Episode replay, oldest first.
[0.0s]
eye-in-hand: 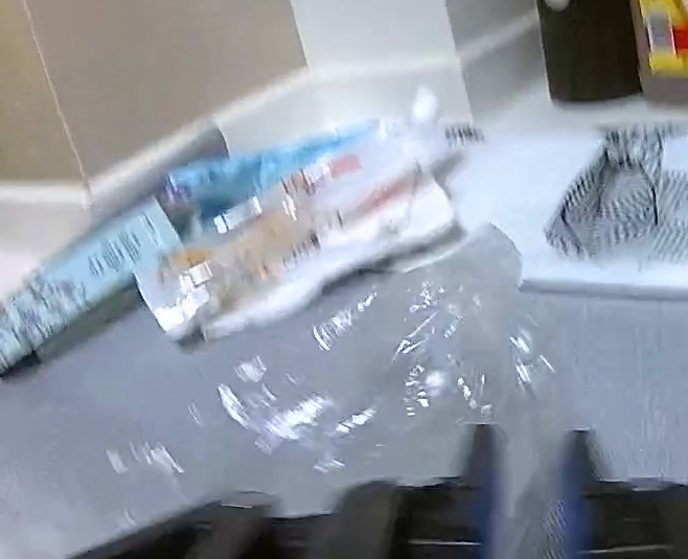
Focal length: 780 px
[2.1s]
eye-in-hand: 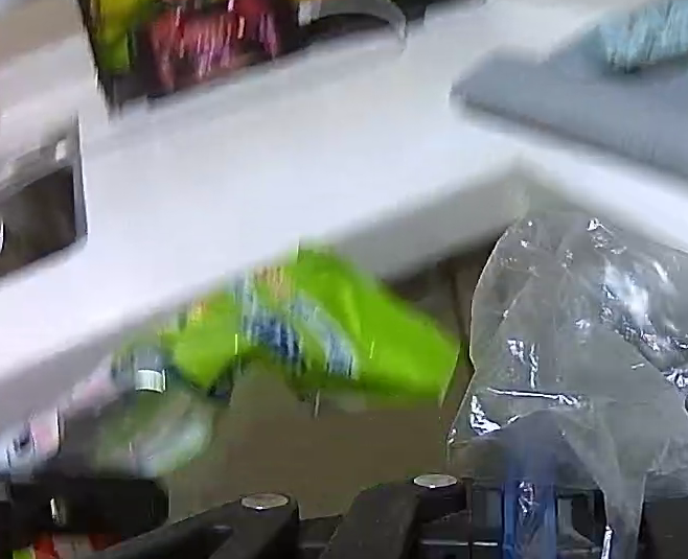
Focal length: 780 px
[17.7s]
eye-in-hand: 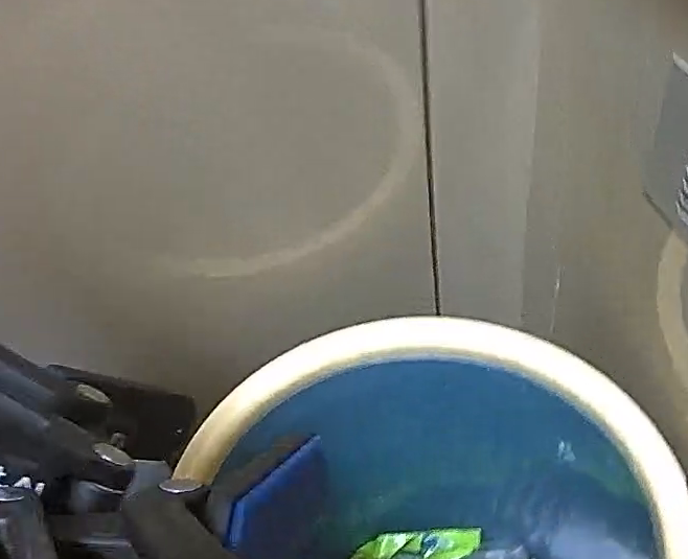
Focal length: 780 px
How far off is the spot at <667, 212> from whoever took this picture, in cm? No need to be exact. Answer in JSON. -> {"value_cm": 35}
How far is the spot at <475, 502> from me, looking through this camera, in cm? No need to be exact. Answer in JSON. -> {"value_cm": 58}
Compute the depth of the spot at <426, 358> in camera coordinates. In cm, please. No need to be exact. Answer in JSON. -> {"value_cm": 48}
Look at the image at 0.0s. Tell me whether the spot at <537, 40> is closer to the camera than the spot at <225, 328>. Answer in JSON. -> {"value": false}
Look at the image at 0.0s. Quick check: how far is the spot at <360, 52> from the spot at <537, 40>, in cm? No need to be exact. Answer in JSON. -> {"value_cm": 14}
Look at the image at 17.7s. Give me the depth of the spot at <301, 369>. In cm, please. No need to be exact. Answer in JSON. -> {"value_cm": 47}
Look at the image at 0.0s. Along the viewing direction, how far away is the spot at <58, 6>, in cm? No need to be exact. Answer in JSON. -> {"value_cm": 48}
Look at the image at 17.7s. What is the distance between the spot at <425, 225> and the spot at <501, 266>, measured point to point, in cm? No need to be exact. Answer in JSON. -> {"value_cm": 8}
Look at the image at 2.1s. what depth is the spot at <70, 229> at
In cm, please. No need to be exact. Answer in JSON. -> {"value_cm": 52}
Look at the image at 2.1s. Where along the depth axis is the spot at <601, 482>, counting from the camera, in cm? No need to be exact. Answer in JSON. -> {"value_cm": 10}
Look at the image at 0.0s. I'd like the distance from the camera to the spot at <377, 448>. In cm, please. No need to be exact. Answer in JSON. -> {"value_cm": 26}
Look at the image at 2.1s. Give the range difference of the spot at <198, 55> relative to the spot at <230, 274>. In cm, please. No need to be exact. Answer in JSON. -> {"value_cm": 33}
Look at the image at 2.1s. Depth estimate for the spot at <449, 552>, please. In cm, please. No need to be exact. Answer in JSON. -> {"value_cm": 9}
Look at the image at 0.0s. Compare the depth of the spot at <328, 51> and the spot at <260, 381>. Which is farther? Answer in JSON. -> {"value": "spot at <328, 51>"}
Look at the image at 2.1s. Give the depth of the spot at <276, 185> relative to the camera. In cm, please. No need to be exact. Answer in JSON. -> {"value_cm": 47}
